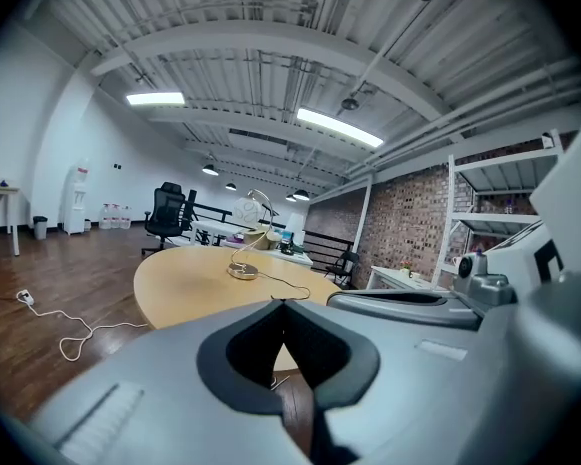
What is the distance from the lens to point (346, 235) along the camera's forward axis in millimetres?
3815

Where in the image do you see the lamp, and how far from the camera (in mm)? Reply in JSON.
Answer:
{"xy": [244, 271], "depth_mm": 687}

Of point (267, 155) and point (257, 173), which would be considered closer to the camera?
point (267, 155)

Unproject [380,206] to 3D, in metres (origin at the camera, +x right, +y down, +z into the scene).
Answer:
(1.824, -0.511, 2.796)

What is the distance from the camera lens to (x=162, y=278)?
423mm

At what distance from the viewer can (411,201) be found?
2.07 meters

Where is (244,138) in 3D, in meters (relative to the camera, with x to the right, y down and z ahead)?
(-1.042, -2.165, 3.011)

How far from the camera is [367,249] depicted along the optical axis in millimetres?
2918

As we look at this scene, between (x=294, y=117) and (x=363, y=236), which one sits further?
(x=363, y=236)

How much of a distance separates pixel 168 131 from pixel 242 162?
8.386 ft

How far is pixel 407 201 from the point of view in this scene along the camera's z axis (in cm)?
215.0

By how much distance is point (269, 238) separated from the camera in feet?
4.20

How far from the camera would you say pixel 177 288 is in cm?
41.3

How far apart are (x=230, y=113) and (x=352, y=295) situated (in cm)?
367.9

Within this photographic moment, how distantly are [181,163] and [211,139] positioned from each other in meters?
1.42

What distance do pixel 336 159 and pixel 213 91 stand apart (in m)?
3.11

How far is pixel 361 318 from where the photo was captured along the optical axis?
0.07m

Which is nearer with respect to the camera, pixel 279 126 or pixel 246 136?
pixel 279 126
